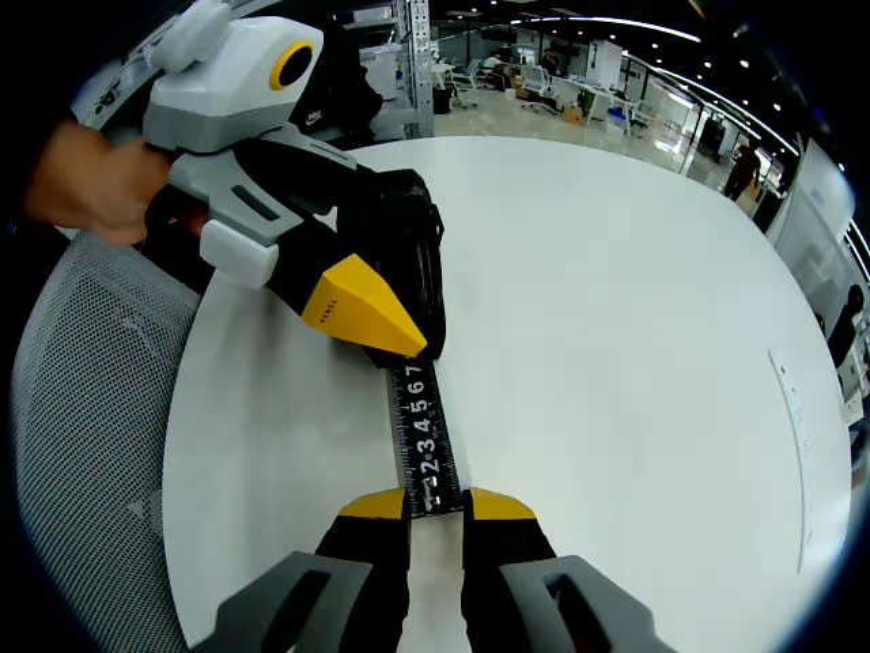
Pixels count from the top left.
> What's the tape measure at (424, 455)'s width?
About 2.4 cm
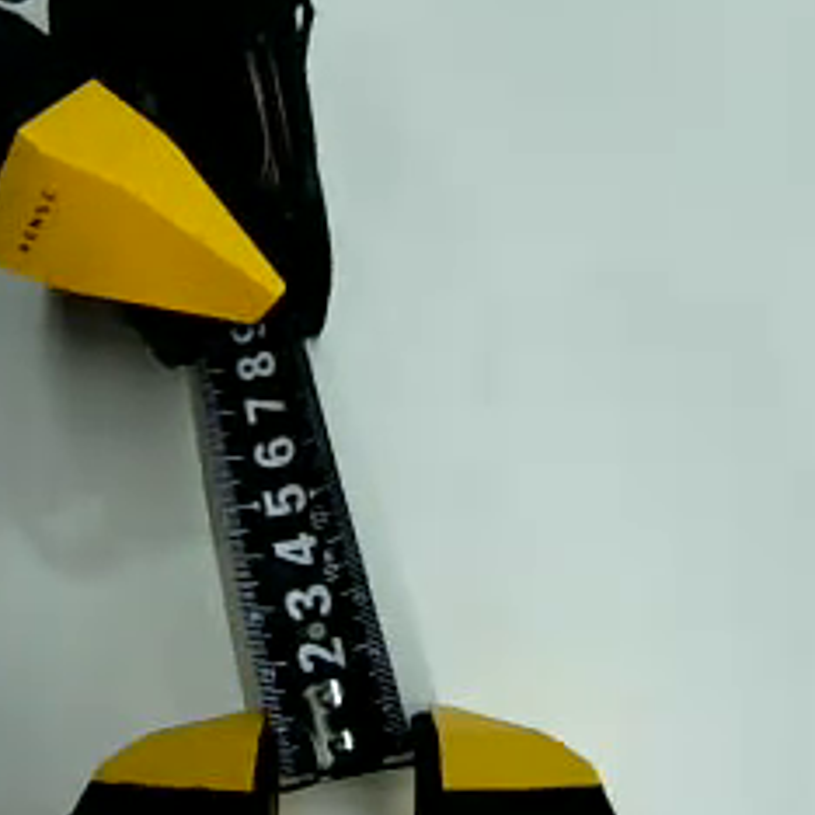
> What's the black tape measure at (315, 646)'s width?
About 2.2 cm
